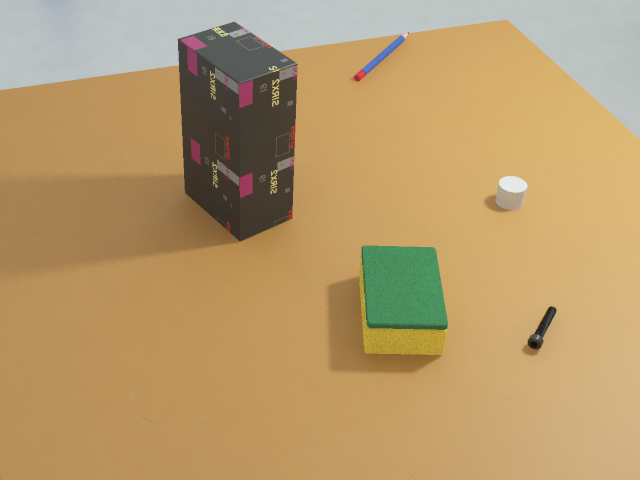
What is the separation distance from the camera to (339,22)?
2775mm

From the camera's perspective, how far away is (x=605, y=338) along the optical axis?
34.40 inches

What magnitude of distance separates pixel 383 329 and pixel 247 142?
0.673ft

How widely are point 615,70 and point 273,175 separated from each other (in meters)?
1.915

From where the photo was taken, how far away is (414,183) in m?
1.042

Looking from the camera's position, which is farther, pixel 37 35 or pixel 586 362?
pixel 37 35

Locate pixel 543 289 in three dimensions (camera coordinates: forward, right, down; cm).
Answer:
(92.1, 20.2, 4.5)

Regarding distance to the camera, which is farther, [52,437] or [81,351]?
[81,351]

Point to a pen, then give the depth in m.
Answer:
[380, 57], 1.232 m

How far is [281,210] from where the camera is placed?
3.177ft

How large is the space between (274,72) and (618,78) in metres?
1.925

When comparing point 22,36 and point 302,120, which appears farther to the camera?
point 22,36

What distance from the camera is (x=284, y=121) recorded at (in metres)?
0.907

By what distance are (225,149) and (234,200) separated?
0.165 ft

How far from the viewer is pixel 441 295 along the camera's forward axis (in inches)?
33.61

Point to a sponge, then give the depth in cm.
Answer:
(402,301), 84.6 cm

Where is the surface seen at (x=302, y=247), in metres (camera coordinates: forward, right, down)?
(0.952, -0.016, 0.007)

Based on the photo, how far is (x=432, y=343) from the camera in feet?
2.749

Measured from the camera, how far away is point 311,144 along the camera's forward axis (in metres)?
1.090
